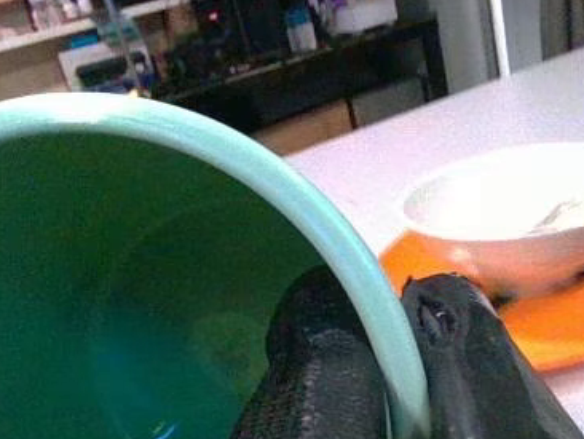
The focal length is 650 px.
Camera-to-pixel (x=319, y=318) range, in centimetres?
7.1 centimeters
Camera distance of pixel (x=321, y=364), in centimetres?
6.5 centimeters
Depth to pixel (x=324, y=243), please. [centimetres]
6.9 centimeters
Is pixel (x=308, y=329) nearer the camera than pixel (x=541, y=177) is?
yes
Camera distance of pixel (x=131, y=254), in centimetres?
13.0 centimeters
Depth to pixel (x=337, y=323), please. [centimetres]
7.0 centimeters
